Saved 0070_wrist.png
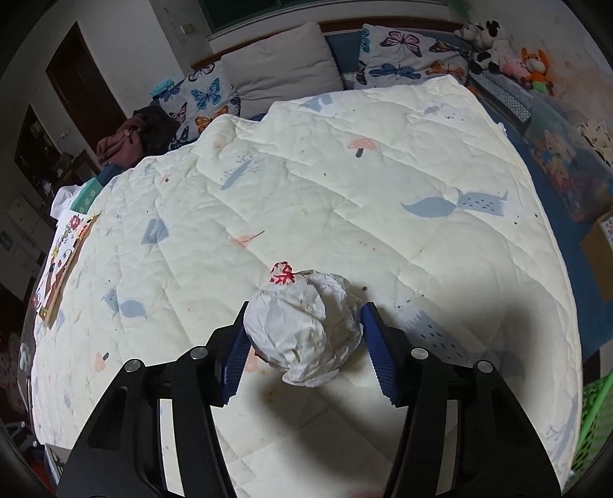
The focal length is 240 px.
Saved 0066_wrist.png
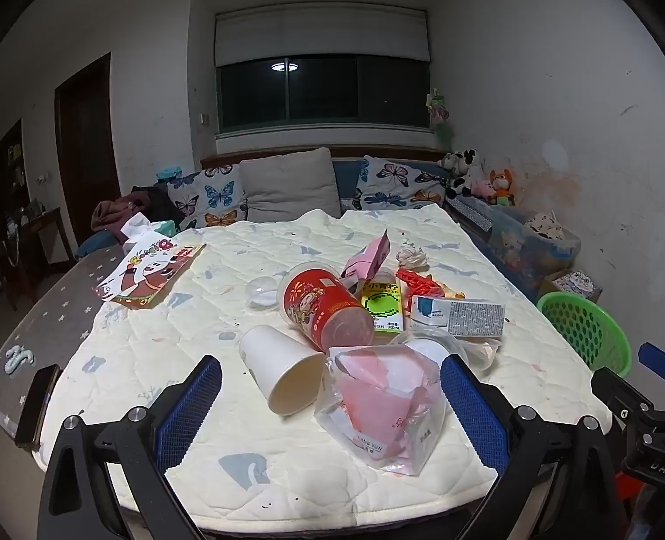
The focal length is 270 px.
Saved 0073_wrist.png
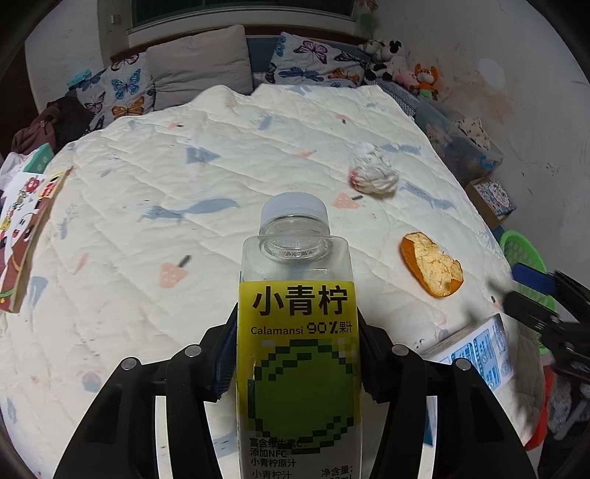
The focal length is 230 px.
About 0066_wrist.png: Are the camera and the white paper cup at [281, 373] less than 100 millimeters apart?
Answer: No
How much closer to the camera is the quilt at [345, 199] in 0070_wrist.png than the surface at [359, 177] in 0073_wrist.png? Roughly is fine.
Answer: 35 millimeters
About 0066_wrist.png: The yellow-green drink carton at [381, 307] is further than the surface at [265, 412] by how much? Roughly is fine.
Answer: About 79 millimeters
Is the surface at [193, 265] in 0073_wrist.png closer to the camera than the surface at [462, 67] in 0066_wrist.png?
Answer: Yes
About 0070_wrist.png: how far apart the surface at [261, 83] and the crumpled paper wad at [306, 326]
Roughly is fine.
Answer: About 1363 millimeters
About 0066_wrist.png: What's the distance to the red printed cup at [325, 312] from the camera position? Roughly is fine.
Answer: About 244 millimeters
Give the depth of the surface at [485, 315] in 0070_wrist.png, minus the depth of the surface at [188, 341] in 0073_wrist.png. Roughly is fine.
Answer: -39 millimeters
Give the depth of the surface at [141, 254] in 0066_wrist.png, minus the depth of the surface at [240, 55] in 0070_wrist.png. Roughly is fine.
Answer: -437 millimeters
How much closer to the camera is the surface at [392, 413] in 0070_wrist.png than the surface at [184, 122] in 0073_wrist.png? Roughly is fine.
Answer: 198 millimeters
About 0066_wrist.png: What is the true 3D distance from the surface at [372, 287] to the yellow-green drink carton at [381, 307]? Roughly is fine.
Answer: About 46 millimeters
